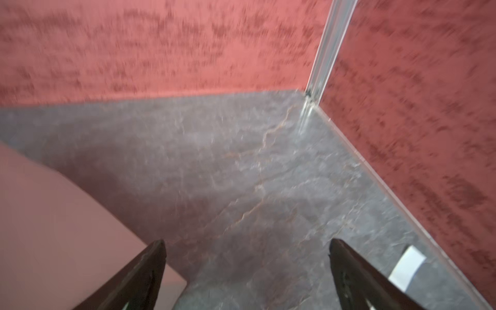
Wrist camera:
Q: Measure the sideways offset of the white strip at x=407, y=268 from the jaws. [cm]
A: 17.6 cm to the right
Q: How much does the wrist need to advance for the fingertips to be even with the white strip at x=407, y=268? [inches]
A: ~2.2 in
